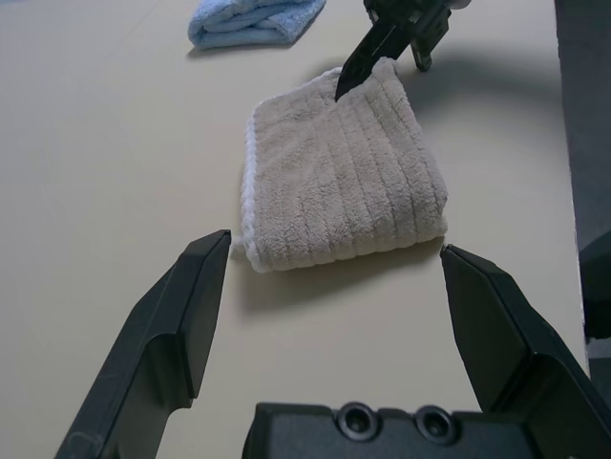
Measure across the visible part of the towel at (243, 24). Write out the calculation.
Real size ≈ 12.9 cm
Opposite edges: (189, 24), (306, 24)
Size in pixels = 306 − 189 = 117 px
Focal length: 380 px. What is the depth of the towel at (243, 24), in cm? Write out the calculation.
Distance from the camera = focal length × real size ÷ size in pixels = 380 × 12.9 ÷ 117 = 41.9 cm
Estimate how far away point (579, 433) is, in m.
0.071
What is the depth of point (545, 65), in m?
0.310
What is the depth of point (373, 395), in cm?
20.2
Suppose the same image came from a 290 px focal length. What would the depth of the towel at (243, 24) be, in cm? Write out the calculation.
Distance from the camera = focal length × real size ÷ size in pixels = 290 × 12.9 ÷ 117 = 32.0 cm
